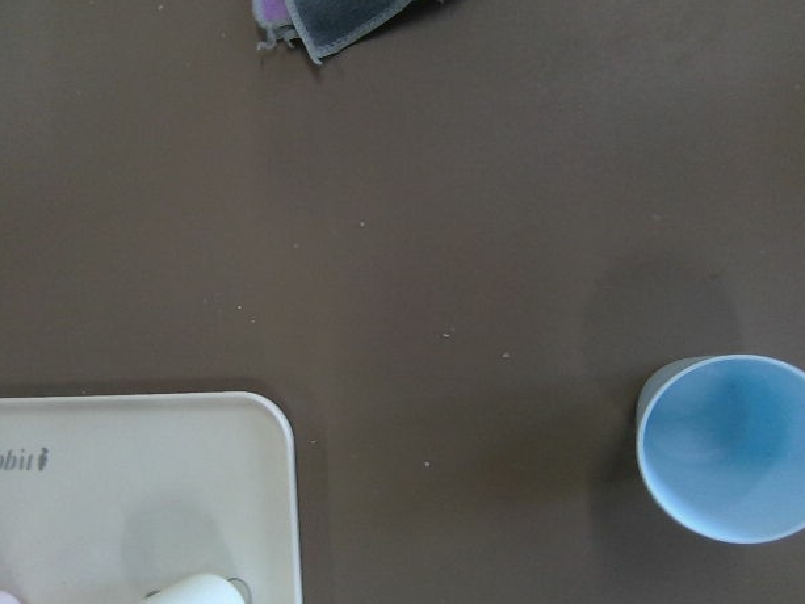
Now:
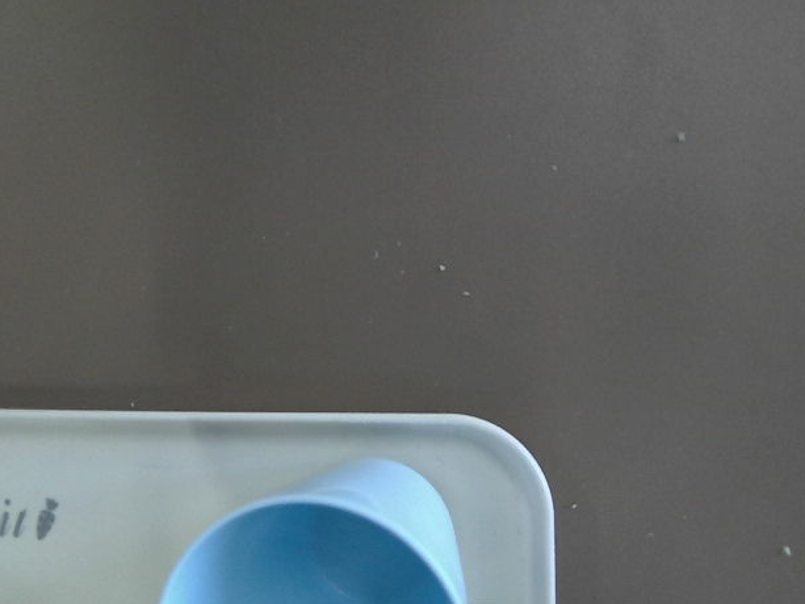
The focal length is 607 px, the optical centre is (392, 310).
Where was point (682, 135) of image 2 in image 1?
[367, 223]
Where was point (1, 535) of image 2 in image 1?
[20, 469]
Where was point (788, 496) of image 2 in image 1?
[433, 434]
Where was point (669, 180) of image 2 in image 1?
[361, 250]
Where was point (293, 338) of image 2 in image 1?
[166, 351]
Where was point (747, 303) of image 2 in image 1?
[406, 321]
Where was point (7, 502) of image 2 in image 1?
[22, 450]
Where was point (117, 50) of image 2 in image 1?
[65, 187]
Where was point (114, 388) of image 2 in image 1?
[75, 383]
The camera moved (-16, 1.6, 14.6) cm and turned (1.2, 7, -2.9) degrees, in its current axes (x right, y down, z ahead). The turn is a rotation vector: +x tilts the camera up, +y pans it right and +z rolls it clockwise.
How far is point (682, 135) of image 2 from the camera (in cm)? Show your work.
Match in image 1: (367, 223)
Lens distortion: small
Corrected for the turn = (367, 223) rotated by (-1.2, -7, 2.9) degrees = (296, 232)
Shift in x = 296 − 682 = -386 px
Pixels from centre = 296 − 392 = -96 px
Depth = (focal length × move right − pixels from centre × move ahead) ÷ shift = (607 × (-16) − (-96) × 14.6) ÷ (-386) = (-9712 − (-1401.6)) ÷ (-386) = -8310.4 ÷ (-386) = 21.5 cm
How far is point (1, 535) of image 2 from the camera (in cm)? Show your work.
Match in image 1: (20, 469)
Lens distortion: small
Corrected for the turn = (20, 469) rotated by (-1.2, -7, 2.9) degrees = (-102, 475)
Shift in x = -102 − 1 = -103 px
Pixels from centre = -102 − 392 = -494 px
Depth = (focal length × move right − pixels from centre × move ahead) ÷ shift = (607 × (-16) − (-494) × 14.6) ÷ (-103) = (-9712 − (-7212.4)) ÷ (-103) = -2499.6 ÷ (-103) = 24.3 cm
